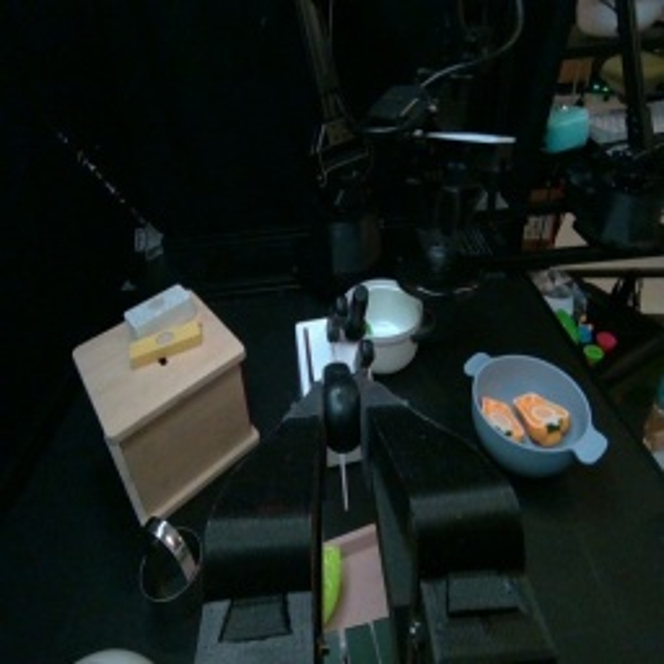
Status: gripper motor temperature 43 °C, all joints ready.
- Distance of point x=19, y=50 from the lens?
- 62.4 centimetres
- I want to know how far the pot near x=390, y=317 is from point x=470, y=180.
- 21.3 centimetres
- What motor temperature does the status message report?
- 43 °C
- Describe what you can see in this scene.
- A black gripper reaches over a dark work surface, holding something with a black handle. Around it are a wooden box with a yellow block and a grey block on top, a white pot, and a blue-grey bowl with orange pieces inside. A metal ring and a pink tray-like item are nearer the camera, and there is some clutter in the background on the right.
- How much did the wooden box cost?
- I can't tell the price of the wooden box from a photo.
- How far away does point x=16, y=180 sit from the point where this was shot?
- 60.2 centimetres
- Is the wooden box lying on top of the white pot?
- No, it isn't.
- What's the camera's distance to the pot near x=390, y=317?
- 64.6 centimetres
